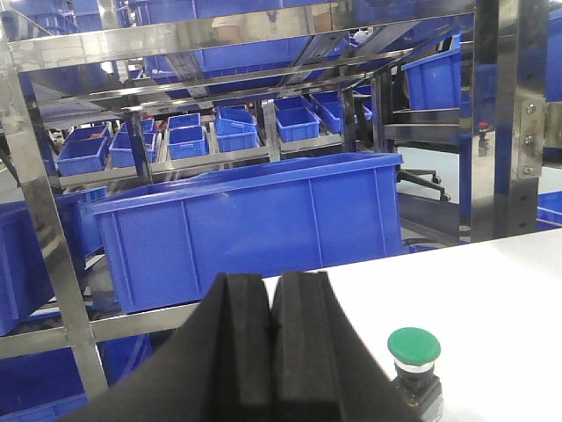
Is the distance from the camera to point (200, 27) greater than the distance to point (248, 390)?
yes
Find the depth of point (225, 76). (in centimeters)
103.8 cm
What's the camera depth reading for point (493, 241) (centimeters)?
60.4 cm
